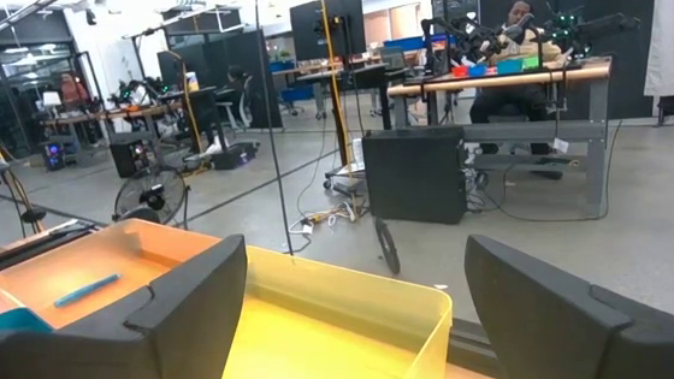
camera range to the spot at pixel (x=567, y=21) (feet)	7.9
lens-to-spot at pixel (x=51, y=112) distance (feet)	17.9
the spot at pixel (x=515, y=240) camera depth (feet)	7.4
sensor-to-spot at pixel (x=559, y=29) distance (feet)	7.9
the spot at pixel (x=135, y=81) observed depth (feet)	16.8
straight-line distance the spot at pixel (x=51, y=112) to the spot at pixel (x=199, y=349) (feet)	22.6
the spot at pixel (x=199, y=349) or the spot at pixel (x=451, y=339) farther away	spot at pixel (x=451, y=339)
